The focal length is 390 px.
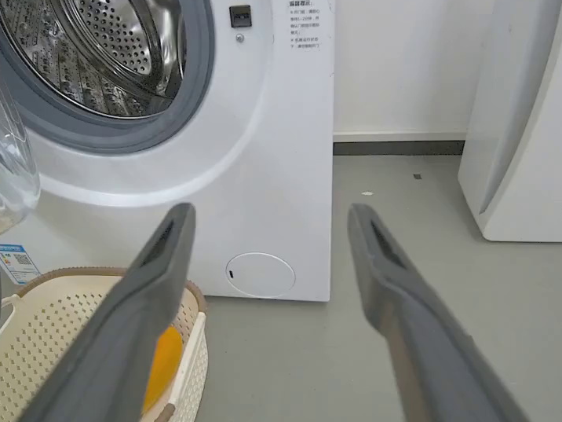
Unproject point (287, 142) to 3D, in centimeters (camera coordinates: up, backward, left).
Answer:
(8.3, -46.5, -0.7)

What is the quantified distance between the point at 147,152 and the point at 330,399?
431 mm

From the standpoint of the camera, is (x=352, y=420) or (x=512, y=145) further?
(x=512, y=145)

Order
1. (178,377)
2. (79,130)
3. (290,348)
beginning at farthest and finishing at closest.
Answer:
(290,348)
(79,130)
(178,377)

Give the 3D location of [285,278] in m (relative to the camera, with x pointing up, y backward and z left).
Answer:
(-0.107, -0.625, -0.005)

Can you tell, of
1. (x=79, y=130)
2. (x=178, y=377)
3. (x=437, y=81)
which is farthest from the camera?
(x=437, y=81)

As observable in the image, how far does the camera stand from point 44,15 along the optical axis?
70.4 centimetres

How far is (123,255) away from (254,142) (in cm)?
31.8

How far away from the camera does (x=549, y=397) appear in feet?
1.784

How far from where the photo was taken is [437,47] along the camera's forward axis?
84.7cm

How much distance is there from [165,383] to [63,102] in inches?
17.16

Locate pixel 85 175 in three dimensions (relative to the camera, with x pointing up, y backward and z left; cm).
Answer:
(5.2, -55.1, 28.7)

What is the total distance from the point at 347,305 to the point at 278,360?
0.509 feet

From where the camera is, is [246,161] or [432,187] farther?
[432,187]

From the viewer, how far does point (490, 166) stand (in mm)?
709

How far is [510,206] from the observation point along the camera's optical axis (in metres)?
0.700

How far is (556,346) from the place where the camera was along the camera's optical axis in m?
0.601

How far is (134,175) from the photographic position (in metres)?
0.542

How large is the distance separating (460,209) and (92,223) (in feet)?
2.420

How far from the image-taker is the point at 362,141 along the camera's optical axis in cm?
100.8

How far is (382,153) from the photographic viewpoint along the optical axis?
1029mm

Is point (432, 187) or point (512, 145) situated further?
point (432, 187)

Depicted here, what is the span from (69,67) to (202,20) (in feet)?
1.596
